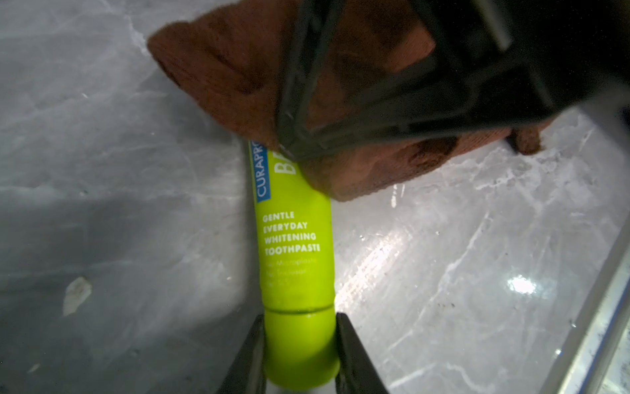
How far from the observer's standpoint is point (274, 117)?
0.089 metres

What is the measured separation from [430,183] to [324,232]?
73 millimetres

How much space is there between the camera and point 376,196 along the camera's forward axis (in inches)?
4.67

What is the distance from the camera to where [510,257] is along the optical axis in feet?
0.431

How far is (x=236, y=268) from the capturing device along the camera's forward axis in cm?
9.8

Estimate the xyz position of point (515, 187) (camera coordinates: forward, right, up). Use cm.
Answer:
(14.1, 12.3, 0.5)

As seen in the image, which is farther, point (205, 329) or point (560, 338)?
point (560, 338)

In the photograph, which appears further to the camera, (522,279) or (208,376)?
(522,279)

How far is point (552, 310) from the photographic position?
13.1cm

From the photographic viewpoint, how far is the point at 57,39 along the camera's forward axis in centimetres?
9.7

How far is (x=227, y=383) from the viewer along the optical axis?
0.061m

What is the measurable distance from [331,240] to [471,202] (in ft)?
0.300

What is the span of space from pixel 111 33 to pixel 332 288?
151mm

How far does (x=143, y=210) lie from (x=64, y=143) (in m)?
0.043

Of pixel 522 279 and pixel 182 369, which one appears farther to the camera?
pixel 522 279

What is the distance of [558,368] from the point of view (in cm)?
12.6

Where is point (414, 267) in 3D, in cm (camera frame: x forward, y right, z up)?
(11.7, 5.1, -3.4)
